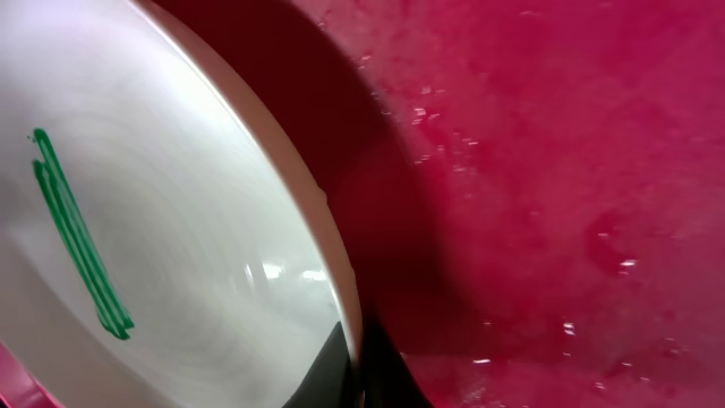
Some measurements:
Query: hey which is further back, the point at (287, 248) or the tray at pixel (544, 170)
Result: point at (287, 248)
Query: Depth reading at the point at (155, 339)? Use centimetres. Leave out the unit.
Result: 14.0
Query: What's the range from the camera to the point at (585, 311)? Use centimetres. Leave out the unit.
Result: 7.3
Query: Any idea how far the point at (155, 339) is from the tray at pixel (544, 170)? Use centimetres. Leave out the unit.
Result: 14.6
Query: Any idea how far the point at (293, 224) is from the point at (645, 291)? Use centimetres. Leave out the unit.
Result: 7.3
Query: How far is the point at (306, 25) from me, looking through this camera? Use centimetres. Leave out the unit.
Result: 7.3
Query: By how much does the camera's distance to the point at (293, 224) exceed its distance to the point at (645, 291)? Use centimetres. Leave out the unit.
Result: 2.3
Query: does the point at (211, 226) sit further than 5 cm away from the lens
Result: yes
